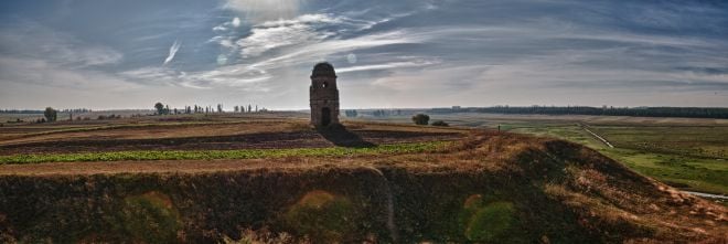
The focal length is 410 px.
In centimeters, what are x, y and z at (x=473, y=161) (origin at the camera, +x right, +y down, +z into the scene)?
(823, 298, 3091)

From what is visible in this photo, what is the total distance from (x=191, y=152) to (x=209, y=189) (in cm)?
1153

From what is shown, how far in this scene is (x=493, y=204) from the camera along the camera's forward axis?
85.3 ft

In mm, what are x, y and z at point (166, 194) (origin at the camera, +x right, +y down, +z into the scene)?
(-11361, 4177, 23641)

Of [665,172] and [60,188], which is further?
[665,172]

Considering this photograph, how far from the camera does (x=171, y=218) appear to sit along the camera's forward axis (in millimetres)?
22328

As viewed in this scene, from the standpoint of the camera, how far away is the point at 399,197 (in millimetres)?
26000

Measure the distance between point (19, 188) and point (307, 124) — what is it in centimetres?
3122

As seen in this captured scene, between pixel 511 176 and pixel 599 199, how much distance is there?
20.1 ft

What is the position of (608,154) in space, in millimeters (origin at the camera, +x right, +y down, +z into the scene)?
(45217, 5920, 76250)

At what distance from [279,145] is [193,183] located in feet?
50.3

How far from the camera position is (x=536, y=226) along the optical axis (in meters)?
24.0

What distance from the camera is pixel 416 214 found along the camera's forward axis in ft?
81.9

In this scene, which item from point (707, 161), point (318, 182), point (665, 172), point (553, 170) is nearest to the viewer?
point (318, 182)

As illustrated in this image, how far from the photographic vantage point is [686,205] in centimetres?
2961

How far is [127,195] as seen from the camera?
76.2 feet

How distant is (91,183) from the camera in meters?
23.6

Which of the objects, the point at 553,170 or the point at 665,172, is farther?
the point at 665,172

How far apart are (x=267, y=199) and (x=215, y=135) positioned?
2251 cm

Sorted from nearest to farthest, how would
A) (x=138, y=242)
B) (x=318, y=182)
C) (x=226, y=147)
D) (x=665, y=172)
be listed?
1. (x=138, y=242)
2. (x=318, y=182)
3. (x=226, y=147)
4. (x=665, y=172)

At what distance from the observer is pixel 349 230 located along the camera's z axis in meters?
23.0

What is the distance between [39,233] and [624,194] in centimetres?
3696

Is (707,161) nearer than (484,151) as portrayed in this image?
No
